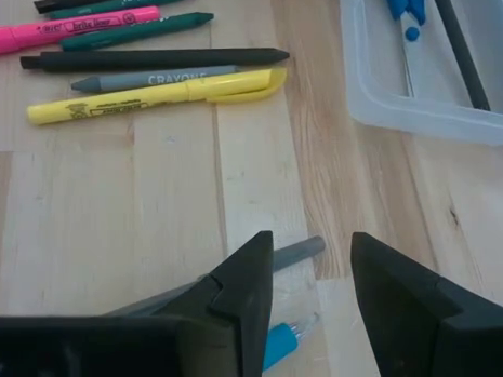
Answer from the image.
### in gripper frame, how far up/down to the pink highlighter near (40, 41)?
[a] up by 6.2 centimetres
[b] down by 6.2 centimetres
[a] up by 6.2 centimetres

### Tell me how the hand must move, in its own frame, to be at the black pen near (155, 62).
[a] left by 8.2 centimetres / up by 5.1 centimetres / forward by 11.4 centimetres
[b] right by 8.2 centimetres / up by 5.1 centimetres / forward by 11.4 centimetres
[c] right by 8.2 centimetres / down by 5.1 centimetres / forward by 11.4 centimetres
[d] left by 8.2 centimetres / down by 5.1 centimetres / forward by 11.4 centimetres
[a] left by 8.2 centimetres / up by 5.1 centimetres / forward by 11.4 centimetres

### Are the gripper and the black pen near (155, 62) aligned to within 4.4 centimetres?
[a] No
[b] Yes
[a] No

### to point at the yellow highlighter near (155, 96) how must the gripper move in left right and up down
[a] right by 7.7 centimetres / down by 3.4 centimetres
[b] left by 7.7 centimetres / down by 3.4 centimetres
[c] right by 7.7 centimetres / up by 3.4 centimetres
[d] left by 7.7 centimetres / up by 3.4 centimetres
[d] left by 7.7 centimetres / up by 3.4 centimetres

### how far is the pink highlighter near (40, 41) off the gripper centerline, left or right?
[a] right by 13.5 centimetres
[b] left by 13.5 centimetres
[b] left by 13.5 centimetres

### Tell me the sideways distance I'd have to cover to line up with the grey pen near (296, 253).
left by 0.3 centimetres

